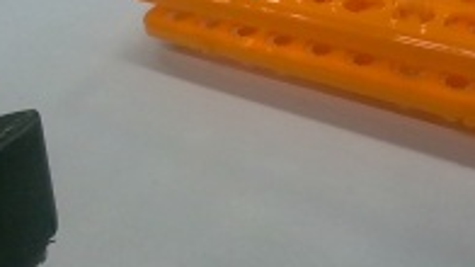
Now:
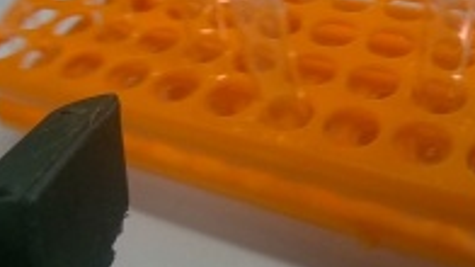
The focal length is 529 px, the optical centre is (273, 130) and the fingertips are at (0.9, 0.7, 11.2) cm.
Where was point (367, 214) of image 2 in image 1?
[470, 100]
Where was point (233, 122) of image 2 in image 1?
[369, 18]
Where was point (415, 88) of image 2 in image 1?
out of view
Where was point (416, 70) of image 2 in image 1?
out of view
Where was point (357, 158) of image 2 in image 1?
[471, 46]
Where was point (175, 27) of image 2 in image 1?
out of view
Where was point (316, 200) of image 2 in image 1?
[430, 86]
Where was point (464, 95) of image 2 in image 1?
out of view
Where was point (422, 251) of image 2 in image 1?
out of view
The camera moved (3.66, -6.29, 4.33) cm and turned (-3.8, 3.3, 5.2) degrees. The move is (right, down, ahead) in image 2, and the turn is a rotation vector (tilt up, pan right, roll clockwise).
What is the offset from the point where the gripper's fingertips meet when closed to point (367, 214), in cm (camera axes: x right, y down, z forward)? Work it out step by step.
Match in image 1: (470, 100)
Lens distortion: small
With the camera's turn undone = (470, 100) rotated by (3.8, -3.3, -5.2) degrees = (432, 49)
Parallax in y = 49 - 214 = -165 px
Pixels from centre = 49 - 130 = -81 px
Depth = (focal length * move down - pixels from centre * move ahead) / parallax = (529 * (-6.29) - (-81) * 4.33) / (-165) = (-3327.41 - (-350.73)) / (-165) = -2976.68 / (-165) = 18.0 cm
Right of the camera = (x - centre x) * depth / focal length = (367 - 273) * 18.0 / 529 = 3.2 cm
Down from the camera = (y - centre y) * depth / focal length = (214 - 130) * 18.0 / 529 = 2.9 cm
Offset = (right, down, depth) - fingertips = (3.2, 2.9, 18.0) - (0.9, 0.7, 11.2) = (2.3, 2.2, 6.8) cm
If I closed now, would that point be between the fingertips? no
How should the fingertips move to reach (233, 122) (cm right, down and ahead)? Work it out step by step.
Match in image 1: (369, 18)
Lens distortion: small
With the camera's turn undone = (369, 18) rotated by (3.8, -3.3, -5.2) degrees = (327, -25)
Parallax in y = -25 - 122 = -147 px
Pixels from centre = -25 - 130 = -155 px
Depth = (focal length * move down - pixels from centre * move ahead) / parallax = (529 * (-6.29) - (-155) * 4.33) / (-147) = (-3327.41 - (-671.15)) / (-147) = -2656.26 / (-147) = 18.1 cm
Right of the camera = (x - centre x) * depth / focal length = (233 - 273) * 18.1 / 529 = -1.4 cm
Down from the camera = (y - centre y) * depth / focal length = (122 - 130) * 18.1 / 529 = -0.3 cm
Offset = (right, down, depth) - fingertips = (-1.4, -0.3, 18.1) - (0.9, 0.7, 11.2) = (-2.3, -1.0, 6.9) cm
If I closed now, would that point be between the fingertips? no
